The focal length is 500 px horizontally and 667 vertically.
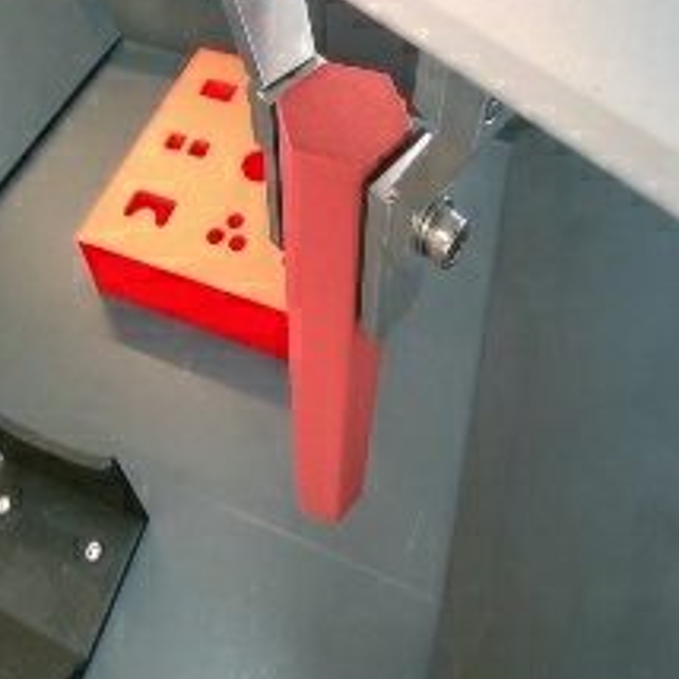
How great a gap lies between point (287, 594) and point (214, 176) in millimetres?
274

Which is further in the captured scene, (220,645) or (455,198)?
(455,198)

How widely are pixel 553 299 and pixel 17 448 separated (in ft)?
1.30

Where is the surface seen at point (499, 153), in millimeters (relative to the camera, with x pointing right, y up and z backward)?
(172, 150, -542)

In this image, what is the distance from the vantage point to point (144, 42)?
2.036ft

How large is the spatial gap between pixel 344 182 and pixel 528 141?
46.3 centimetres

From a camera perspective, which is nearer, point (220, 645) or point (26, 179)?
point (220, 645)

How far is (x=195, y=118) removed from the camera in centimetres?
47.5

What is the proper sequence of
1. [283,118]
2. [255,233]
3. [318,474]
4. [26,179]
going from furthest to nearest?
[26,179] → [255,233] → [318,474] → [283,118]

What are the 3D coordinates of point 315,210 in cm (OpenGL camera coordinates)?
(-0.6, 2.4, -12.6)

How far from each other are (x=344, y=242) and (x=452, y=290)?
33.9 cm

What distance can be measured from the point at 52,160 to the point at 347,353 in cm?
50.0

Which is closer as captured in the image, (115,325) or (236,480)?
(236,480)

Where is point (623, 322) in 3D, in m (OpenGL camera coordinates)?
(0.183, 0.008, -0.326)

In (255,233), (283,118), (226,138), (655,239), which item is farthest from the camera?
(226,138)

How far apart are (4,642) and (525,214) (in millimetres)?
472

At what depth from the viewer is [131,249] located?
1.306 ft

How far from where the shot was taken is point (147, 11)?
596 millimetres

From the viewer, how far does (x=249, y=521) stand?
350 millimetres

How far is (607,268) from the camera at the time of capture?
14.12 inches

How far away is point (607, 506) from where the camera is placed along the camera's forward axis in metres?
0.27

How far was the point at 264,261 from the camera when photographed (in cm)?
39.5

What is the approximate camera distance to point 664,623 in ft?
0.75
